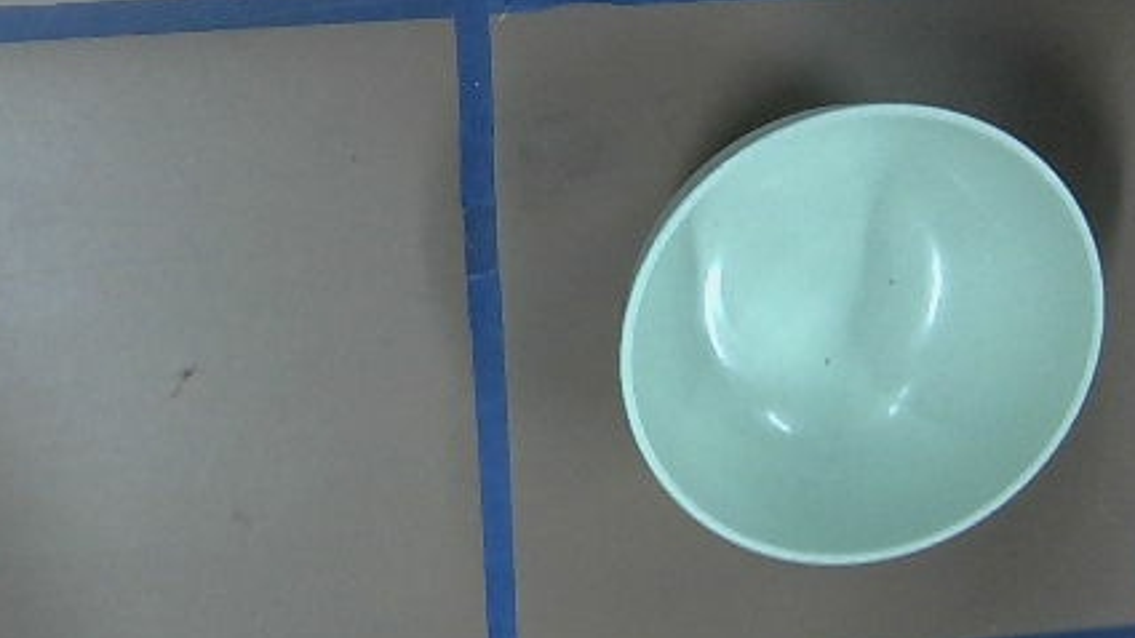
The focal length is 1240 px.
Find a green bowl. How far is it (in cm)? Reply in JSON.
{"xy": [861, 329], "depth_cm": 39.3}
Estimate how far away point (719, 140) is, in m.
0.374
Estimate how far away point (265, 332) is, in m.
0.381
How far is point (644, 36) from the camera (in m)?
0.363
